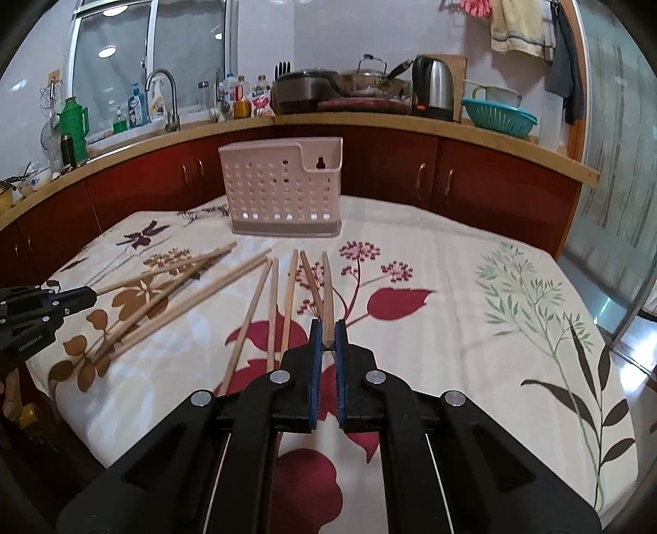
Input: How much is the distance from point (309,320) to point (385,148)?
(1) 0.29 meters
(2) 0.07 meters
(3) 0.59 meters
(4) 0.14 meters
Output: 3
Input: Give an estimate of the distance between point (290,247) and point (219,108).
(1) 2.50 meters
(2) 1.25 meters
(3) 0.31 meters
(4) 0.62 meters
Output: 2
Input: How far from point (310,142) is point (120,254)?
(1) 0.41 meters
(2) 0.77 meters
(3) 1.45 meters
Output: 1
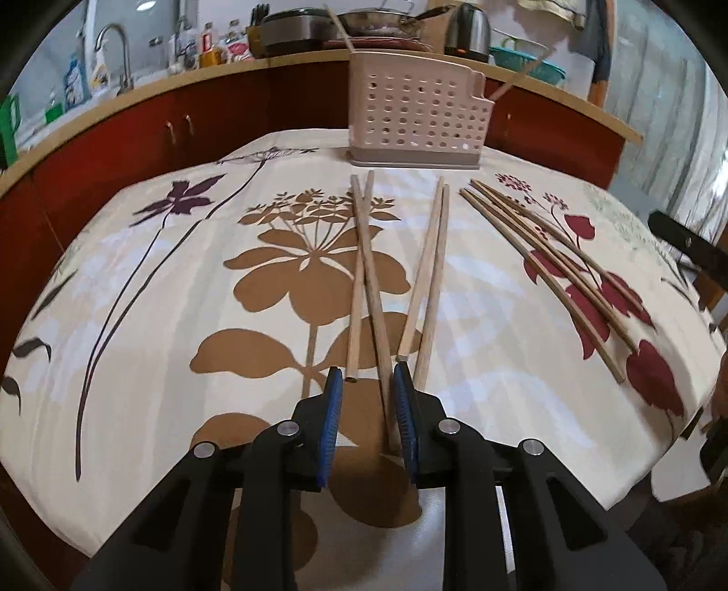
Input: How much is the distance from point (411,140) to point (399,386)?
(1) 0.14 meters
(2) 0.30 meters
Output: 2
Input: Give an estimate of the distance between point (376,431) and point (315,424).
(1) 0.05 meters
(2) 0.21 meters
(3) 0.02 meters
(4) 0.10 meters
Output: 1
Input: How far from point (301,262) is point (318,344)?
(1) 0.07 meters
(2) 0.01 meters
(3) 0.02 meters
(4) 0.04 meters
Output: 1
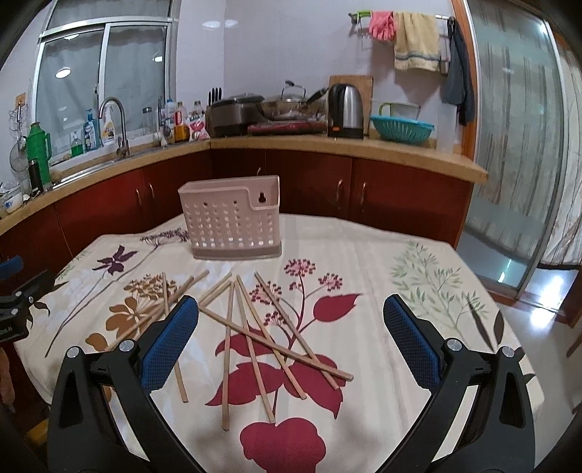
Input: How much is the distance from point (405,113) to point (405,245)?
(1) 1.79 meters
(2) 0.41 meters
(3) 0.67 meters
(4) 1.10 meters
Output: 3
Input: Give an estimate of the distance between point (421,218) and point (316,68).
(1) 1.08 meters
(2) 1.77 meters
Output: 1
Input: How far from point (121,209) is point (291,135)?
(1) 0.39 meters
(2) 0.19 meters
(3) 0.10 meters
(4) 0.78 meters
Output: 4
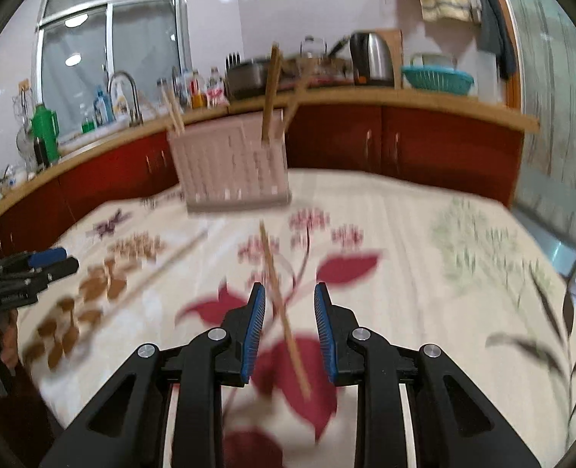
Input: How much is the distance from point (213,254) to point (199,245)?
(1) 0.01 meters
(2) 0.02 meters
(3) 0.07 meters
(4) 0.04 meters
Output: 4
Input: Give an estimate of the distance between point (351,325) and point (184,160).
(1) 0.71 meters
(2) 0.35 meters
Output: 2
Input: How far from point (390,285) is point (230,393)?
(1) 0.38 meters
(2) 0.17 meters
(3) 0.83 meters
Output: 2
